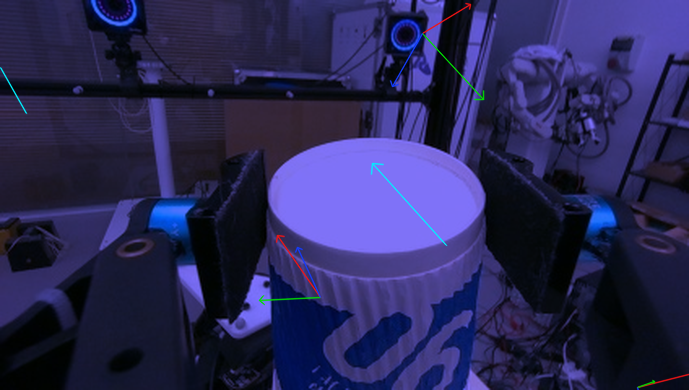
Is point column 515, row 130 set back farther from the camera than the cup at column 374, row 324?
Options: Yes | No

Yes

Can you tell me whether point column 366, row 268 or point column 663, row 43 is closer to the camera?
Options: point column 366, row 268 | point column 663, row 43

point column 366, row 268

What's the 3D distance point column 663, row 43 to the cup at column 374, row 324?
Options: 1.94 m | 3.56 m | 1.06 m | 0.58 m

3.56 m

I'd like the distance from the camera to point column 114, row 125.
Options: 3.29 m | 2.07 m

2.07 m

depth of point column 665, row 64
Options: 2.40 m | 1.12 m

2.40 m

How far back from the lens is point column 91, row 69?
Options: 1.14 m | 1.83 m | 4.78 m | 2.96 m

1.83 m

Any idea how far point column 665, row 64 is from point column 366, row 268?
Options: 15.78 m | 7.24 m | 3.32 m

3.32 m

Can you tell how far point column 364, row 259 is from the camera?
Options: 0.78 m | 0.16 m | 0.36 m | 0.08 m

0.08 m

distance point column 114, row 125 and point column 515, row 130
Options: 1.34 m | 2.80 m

2.80 m

